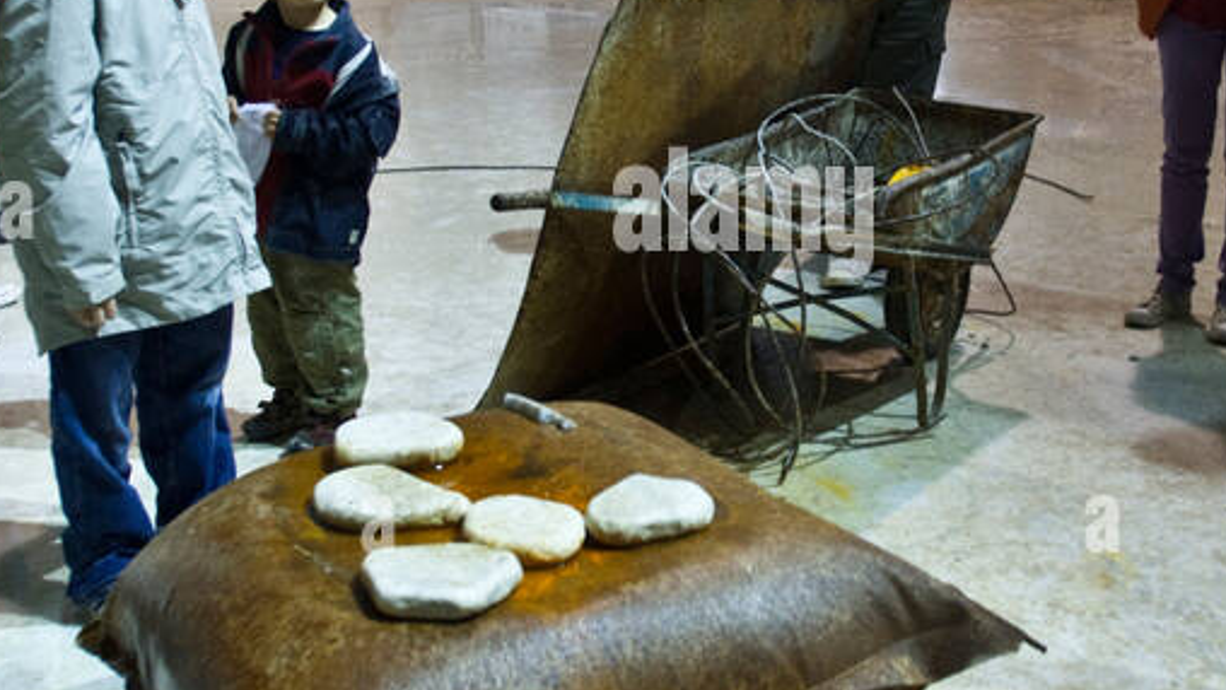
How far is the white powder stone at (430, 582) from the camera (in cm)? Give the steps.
Edge pixels: (357, 583), (522, 577)
True size ≈ 20.1 cm
Size in the image = √((522 - 357)² + (583 - 577)²) = 165 px
Focal length ≈ 1610 px
Depth = focal length × true size / size in the image = 1610 × 20.1 / 165 = 196.1 cm
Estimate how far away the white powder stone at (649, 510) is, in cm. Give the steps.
Edge pixels: (585, 523), (713, 497)
True size ≈ 17.6 cm
Size in the image = √((713 - 585)² + (523 - 497)²) = 131 px
Depth = focal length × true size / size in the image = 1610 × 17.6 / 131 = 216.3 cm
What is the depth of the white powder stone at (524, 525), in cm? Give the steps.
Edge pixels: (462, 517), (584, 544)
True size ≈ 16.6 cm
Size in the image = √((584 - 462)² + (544 - 517)²) = 125 px
Depth = focal length × true size / size in the image = 1610 × 16.6 / 125 = 213.8 cm
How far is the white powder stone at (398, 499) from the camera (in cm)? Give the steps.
Edge pixels: (308, 510), (466, 498)
True size ≈ 21.4 cm
Size in the image = √((466 - 308)² + (510 - 498)²) = 158 px
Depth = focal length × true size / size in the image = 1610 × 21.4 / 158 = 218.1 cm
